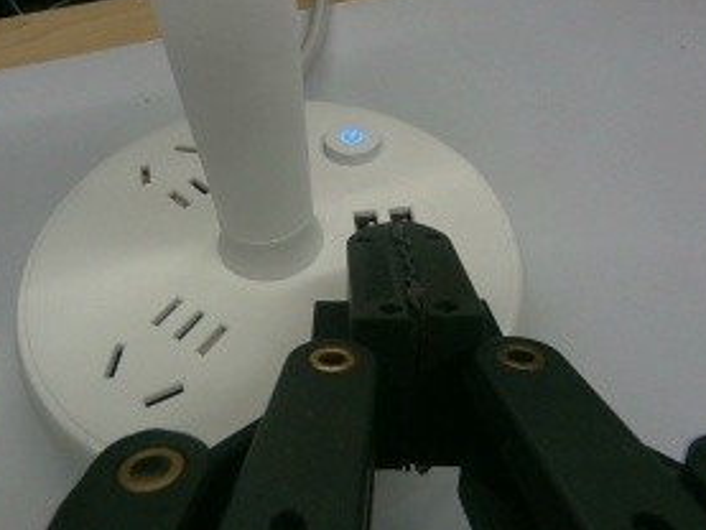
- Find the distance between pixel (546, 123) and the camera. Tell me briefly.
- 206 mm or so.
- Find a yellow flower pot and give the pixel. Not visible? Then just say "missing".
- missing
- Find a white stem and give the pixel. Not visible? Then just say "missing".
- (235, 87)
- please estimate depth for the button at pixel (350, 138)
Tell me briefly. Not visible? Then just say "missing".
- 151 mm, roughly.
